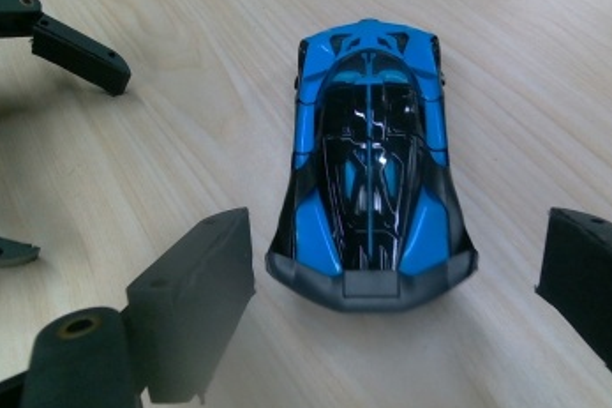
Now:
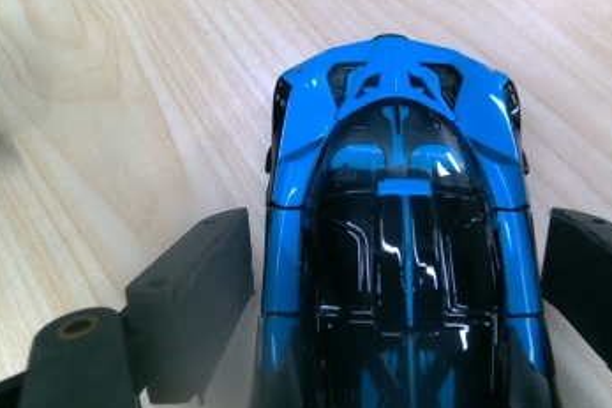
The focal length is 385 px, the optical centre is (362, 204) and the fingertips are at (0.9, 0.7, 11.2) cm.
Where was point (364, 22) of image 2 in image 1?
[353, 16]
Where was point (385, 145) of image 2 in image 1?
[362, 71]
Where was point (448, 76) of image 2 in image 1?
[402, 39]
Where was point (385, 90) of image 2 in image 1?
[362, 46]
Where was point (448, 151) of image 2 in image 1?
[398, 72]
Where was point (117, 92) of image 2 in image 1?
[199, 63]
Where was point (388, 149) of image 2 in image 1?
[364, 72]
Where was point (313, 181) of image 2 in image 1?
[321, 90]
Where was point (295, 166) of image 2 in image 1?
[311, 85]
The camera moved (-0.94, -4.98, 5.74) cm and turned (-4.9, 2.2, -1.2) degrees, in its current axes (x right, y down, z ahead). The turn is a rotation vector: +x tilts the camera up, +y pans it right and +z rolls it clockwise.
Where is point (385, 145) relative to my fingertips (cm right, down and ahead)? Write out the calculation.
Same point in image 1: (362, 71)
Lens distortion: small
Without the rotation = (362, 71) rotated by (4.9, -2.2, 1.2) degrees = (350, 33)
Parallax in y = 33 − 145 = -112 px
Pixels from centre = 33 − 204 = -171 px
Depth = (focal length × move down − pixels from centre × move ahead) / parallax = (385 × (-4.98) − (-171) × 5.74) / (-112) = (-1917.3 − (-981.54)) / (-112) = -935.76 / (-112) = 8.4 cm
Right of the camera = (x − centre x) × depth / focal length = (385 − 362) × 8.4 / 385 = 0.5 cm
Down from the camera = (y − centre y) × depth / focal length = (145 − 204) × 8.4 / 385 = -1.3 cm
Offset = (right, down, depth) − fingertips = (0.5, -1.3, 8.4) − (0.9, 0.7, 11.2) = (-0.4, -2.0, -2.8) cm
Between the fingers? no
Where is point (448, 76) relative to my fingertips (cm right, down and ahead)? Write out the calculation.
Same point in image 1: (402, 39)
Lens distortion: small
Without the rotation = (402, 39) rotated by (4.9, -2.2, 1.2) degrees = (392, 0)
Parallax in y = 0 − 76 = -76 px
Pixels from centre = 0 − 204 = -204 px
Depth = (focal length × move down − pixels from centre × move ahead) / parallax = (385 × (-4.98) − (-204) × 5.74) / (-76) = (-1917.3 − (-1170.96)) / (-76) = -746.34 / (-76) = 9.8 cm
Right of the camera = (x − centre x) × depth / focal length = (448 − 362) × 9.8 / 385 = 2.2 cm
Down from the camera = (y − centre y) × depth / focal length = (76 − 204) × 9.8 / 385 = -3.3 cm
Offset = (right, down, depth) − fingertips = (2.2, -3.3, 9.8) − (0.9, 0.7, 11.2) = (1.3, -4.0, -1.4) cm
Between the fingers? no
